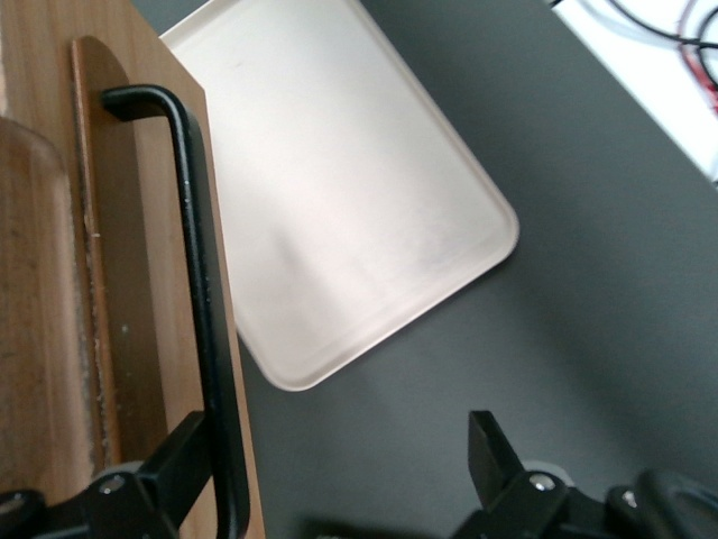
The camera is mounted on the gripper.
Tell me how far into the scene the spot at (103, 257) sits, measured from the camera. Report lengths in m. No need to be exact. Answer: Maybe 0.14m.
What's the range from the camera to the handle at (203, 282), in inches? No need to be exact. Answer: 6in or so.
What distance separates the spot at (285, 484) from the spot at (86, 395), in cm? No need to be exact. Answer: The distance is about 32cm.
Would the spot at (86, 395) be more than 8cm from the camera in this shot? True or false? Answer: True.
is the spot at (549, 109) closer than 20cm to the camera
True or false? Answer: False.
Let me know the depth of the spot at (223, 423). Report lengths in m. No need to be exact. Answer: Around 0.14m.
